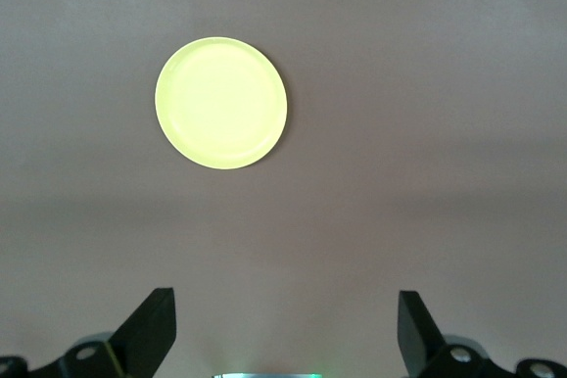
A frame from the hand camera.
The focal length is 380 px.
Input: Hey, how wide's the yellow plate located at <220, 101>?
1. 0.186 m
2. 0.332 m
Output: 1
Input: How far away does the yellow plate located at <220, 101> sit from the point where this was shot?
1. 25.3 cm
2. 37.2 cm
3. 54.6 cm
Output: 3
